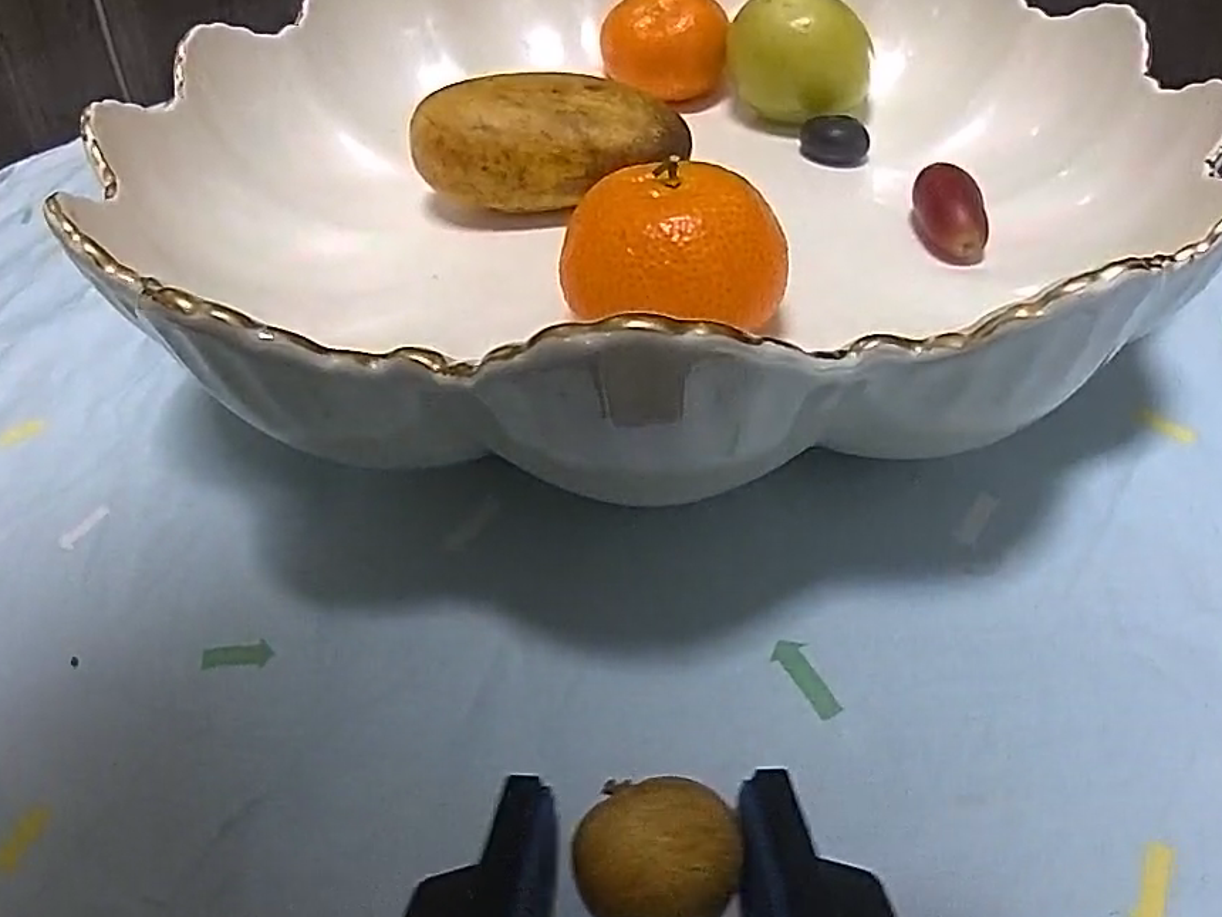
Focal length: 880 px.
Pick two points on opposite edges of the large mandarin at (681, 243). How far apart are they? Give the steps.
Real size ≈ 4.6 cm
Edge pixels: (565, 235), (788, 252)
Size in the image = √((788 − 565)² + (252 − 235)²) = 224 px
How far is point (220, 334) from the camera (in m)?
0.10
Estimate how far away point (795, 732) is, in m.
0.14
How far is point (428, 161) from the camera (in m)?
0.21
